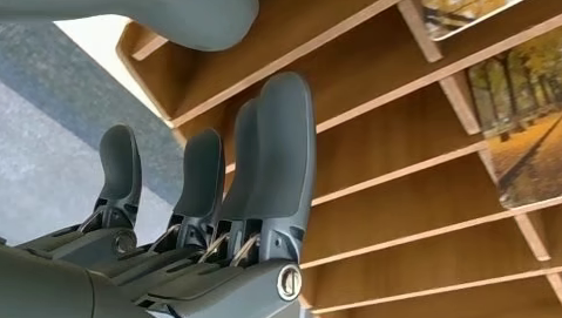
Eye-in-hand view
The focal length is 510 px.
The distance from the camera to the spot at (515, 69) is 14.2 cm.
Along the camera's viewing axis, the spot at (493, 241) is 17.3 cm out.
The depth of the spot at (395, 122) minus the depth of the spot at (482, 42) comes out to 3.7 cm.
